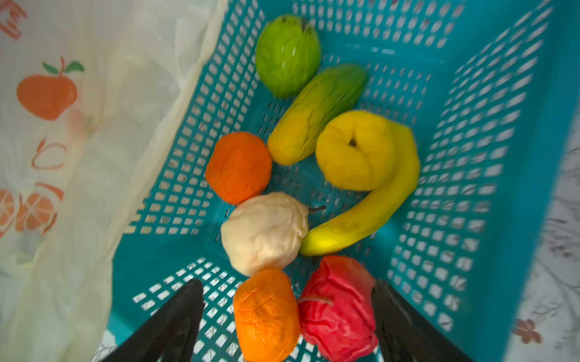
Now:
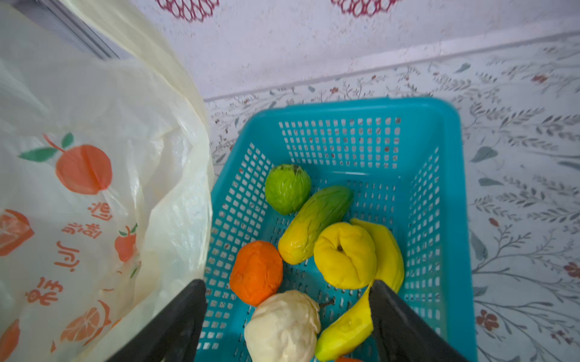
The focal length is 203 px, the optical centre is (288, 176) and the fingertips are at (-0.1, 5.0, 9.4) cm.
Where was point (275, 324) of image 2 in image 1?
[248, 229]
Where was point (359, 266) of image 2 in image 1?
[375, 165]
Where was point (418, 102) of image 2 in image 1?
out of view
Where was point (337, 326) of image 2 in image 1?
[329, 226]
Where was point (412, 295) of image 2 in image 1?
[420, 201]
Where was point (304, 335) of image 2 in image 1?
[284, 240]
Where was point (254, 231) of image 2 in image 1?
[239, 118]
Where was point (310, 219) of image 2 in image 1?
[312, 108]
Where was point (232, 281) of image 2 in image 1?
[208, 174]
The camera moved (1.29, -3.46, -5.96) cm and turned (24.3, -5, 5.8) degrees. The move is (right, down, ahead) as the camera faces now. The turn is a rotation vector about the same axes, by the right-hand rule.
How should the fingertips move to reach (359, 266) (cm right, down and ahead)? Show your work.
Match in image 1: (375, 165)
Lens distortion: small
With the camera's turn undone = (375, 165) rotated by (-24.3, 5, -5.8) degrees = (406, 245)
Disparity in x = 406 − 359 = 47 px
Pixels from centre = 406 − 288 = 118 px
Depth = (focal length × move right − pixels from centre × move ahead) ÷ disparity = (203 × 1.29 − 118 × (-5.96)) ÷ 47 = (261.87 − (-703.28)) ÷ 47 = 965.15 ÷ 47 = 20.5 cm
Right of the camera ≈ 7.2 cm
Down from the camera ≈ 8.6 cm
Offset = (right, down, depth) − fingertips = (7.2, 8.6, 20.5) − (-0.1, 5.0, 9.4) = (7.3, 3.6, 11.1) cm
Is that point where the fingertips would close? no
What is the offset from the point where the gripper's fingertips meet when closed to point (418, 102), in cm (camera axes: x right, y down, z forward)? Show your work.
Match in image 1: out of view, so can't triangulate
Estimated depth ≈ 21.7 cm
Right of the camera ≈ 14.0 cm
Down from the camera ≈ -7.4 cm
Offset = (right, down, depth) − fingertips = (14.0, -7.4, 21.7) − (-0.1, 5.0, 9.4) = (14.1, -12.4, 12.3) cm
Is that point where the fingertips would close? no
